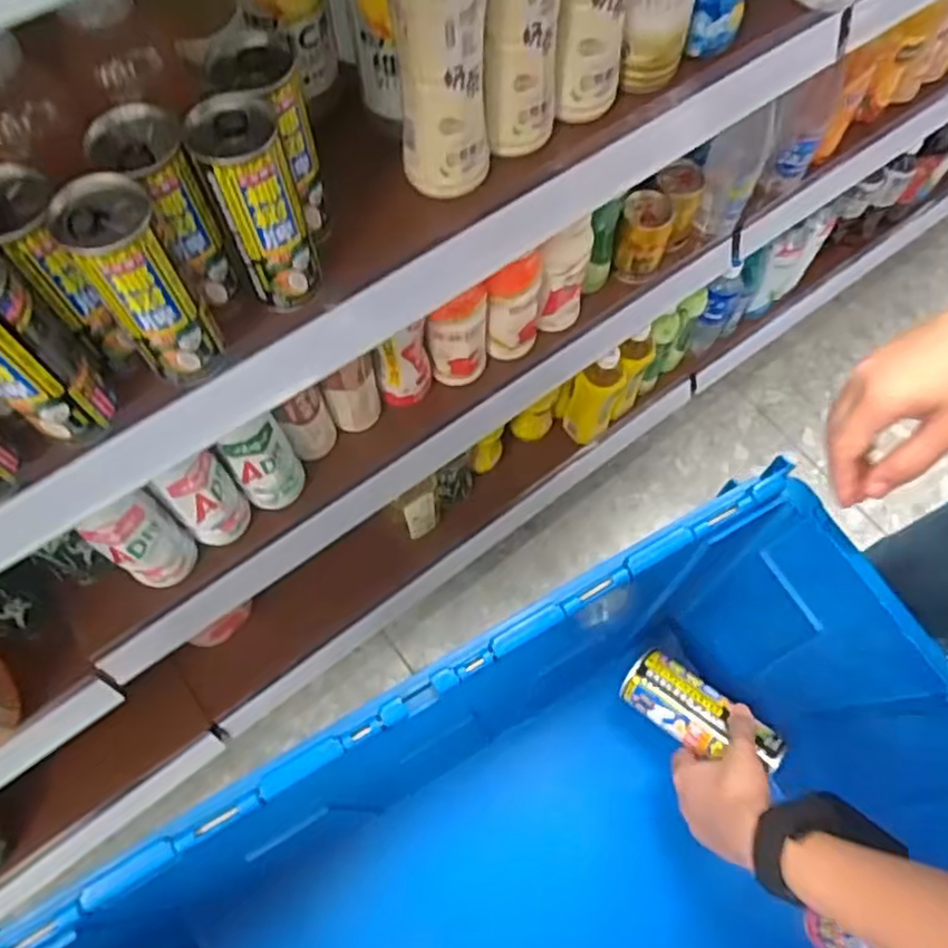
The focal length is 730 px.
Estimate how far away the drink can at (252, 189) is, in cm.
47.0
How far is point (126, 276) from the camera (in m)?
0.417
